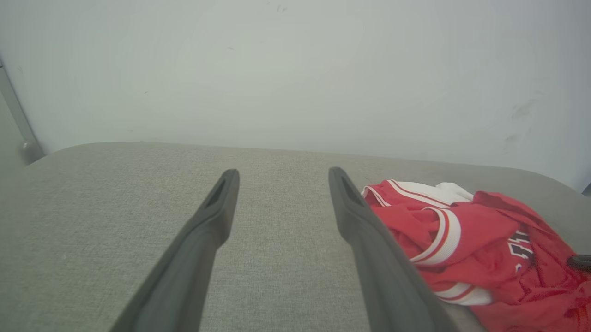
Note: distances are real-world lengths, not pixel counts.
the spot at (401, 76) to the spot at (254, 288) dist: 578 mm
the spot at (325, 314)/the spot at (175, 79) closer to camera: the spot at (325, 314)
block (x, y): can't see any block
